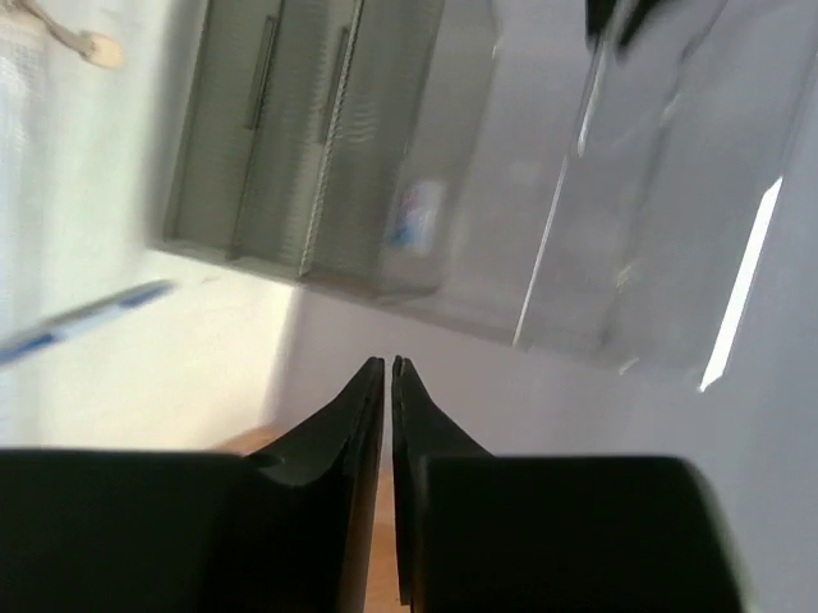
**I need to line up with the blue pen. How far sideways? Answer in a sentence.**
The lateral shift required before the jaws line up with the blue pen is 7.3 in left.

